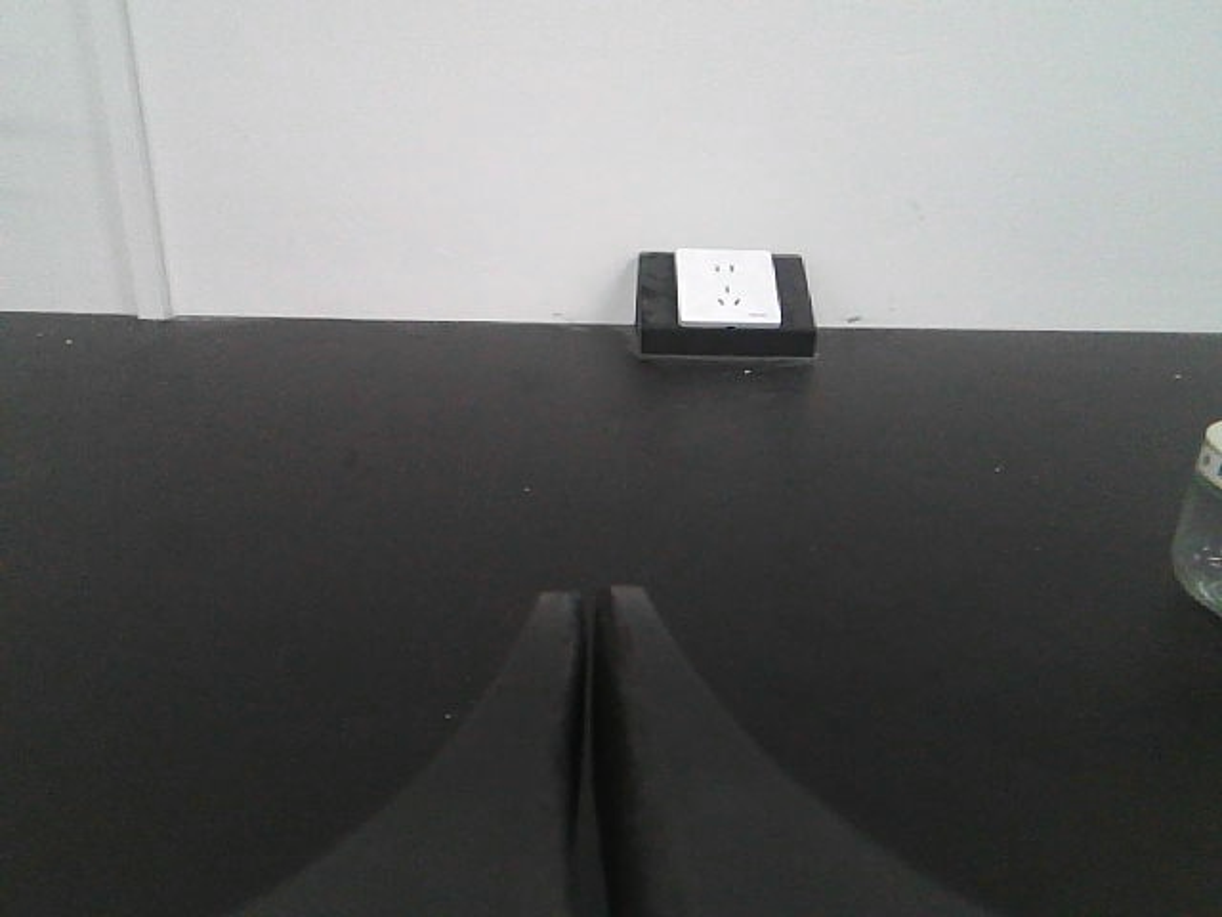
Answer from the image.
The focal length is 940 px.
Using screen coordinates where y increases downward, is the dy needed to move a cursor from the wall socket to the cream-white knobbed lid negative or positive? positive
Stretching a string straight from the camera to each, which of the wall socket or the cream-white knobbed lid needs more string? the wall socket
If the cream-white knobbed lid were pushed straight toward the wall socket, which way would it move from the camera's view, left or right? left
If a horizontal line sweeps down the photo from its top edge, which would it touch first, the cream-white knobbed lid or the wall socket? the wall socket
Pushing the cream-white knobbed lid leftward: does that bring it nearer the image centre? yes
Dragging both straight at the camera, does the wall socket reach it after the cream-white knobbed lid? yes
